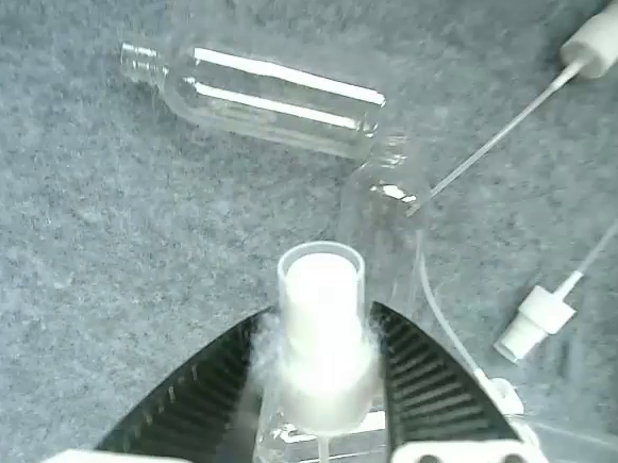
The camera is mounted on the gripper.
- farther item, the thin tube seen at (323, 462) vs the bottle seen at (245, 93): the thin tube
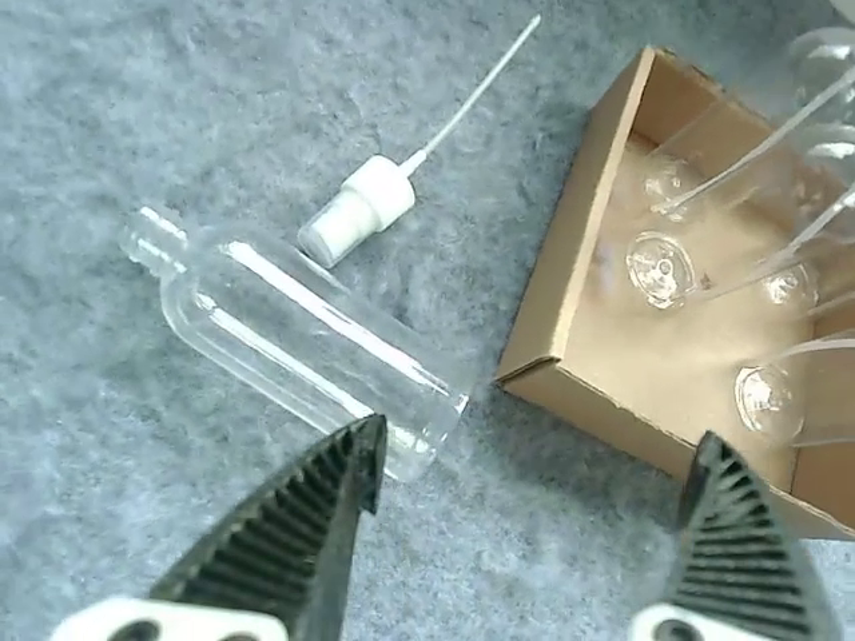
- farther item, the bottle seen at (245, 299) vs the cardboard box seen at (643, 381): the cardboard box
